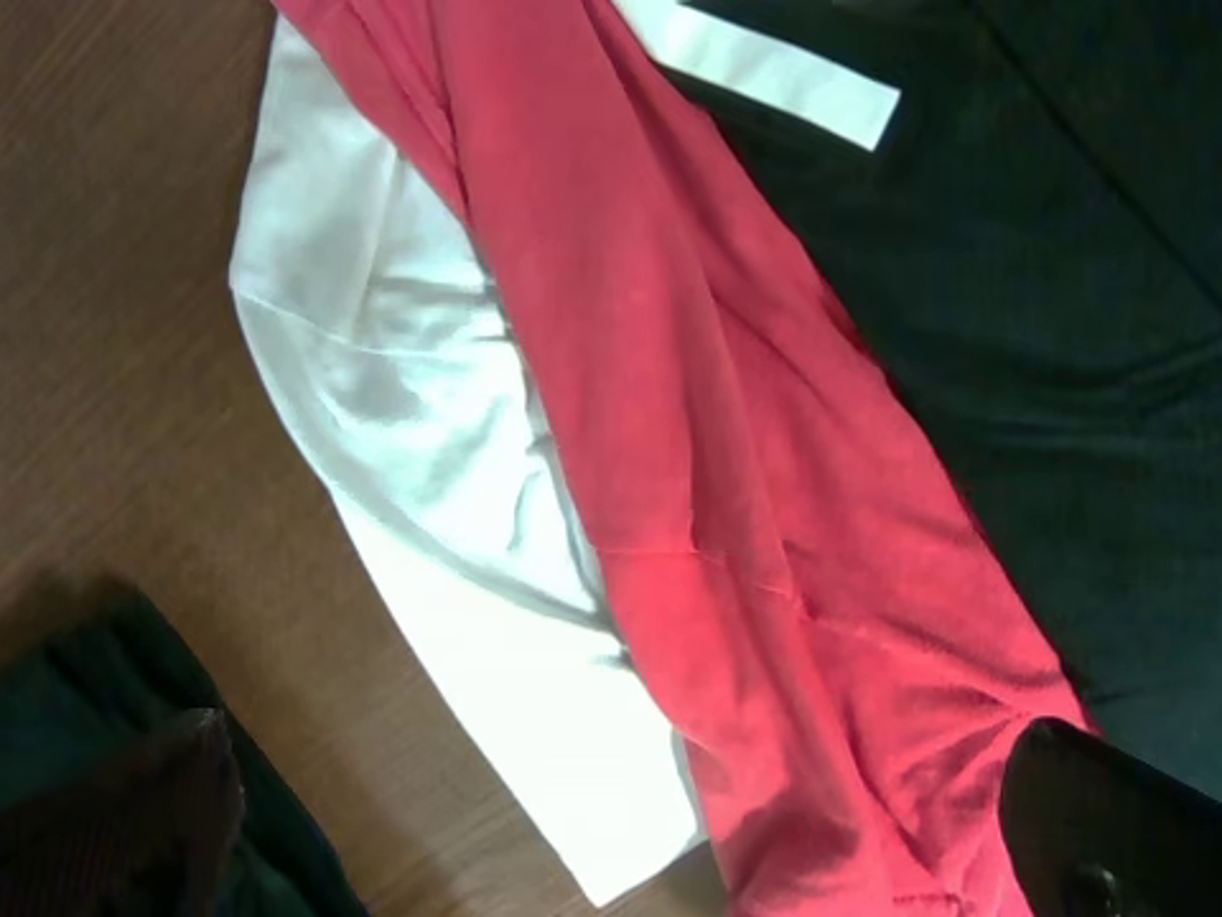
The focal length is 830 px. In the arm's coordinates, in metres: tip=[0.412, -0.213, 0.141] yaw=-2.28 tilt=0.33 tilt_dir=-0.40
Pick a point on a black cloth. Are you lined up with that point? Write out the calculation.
Black cloth: pixel (1149, 342)
Where the gripper would land: (671, 529)
Offset right in the image ≈ 0.117 m
Offset up in the image ≈ 0.050 m
Image right, in the arm's axes = (cos(yaw), sin(yaw)) = (cos(-2.28), sin(-2.28)) = (-0.651, -0.759)
Image up, in the arm's axes = (-sin(yaw), cos(yaw)) = (0.759, -0.651)
Move = offset right · image right + offset up · image up = 0.117 · (-0.651, -0.759) + 0.050 · (0.759, -0.651) = (-0.038, -0.121) m
Target = tip + move = (0.412, -0.213) + (-0.038, -0.121) = (0.374, -0.334) m
Length of the move = √((-0.038)² + (-0.121)²) = 0.127 m
Lined up (within 0.02 m)? 0.127 ≥ 0.02, so no
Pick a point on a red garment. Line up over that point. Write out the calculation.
Red garment: pixel (843, 661)
Where the gripper would land: (671, 529)
Offset right in the image ≈ 0.048 m
Offset up in the image ≈ -0.037 m
Image right, in the arm's axes = (cos(yaw), sin(yaw)) = (cos(-2.28), sin(-2.28)) = (-0.651, -0.759)
Image up, in the arm's axes = (-sin(yaw), cos(yaw)) = (0.759, -0.651)
Move = offset right · image right + offset up · image up = 0.048 · (-0.651, -0.759) + (-0.037) · (0.759, -0.651) = (-0.059, -0.012) m
Target = tip + move = (0.412, -0.213) + (-0.059, -0.012) = (0.353, -0.225) m
Length of the move = √((-0.059)² + (-0.012)²) = 0.060 m
Lined up to begin with (within 0.02 m)? 0.060 ≥ 0.02, so no
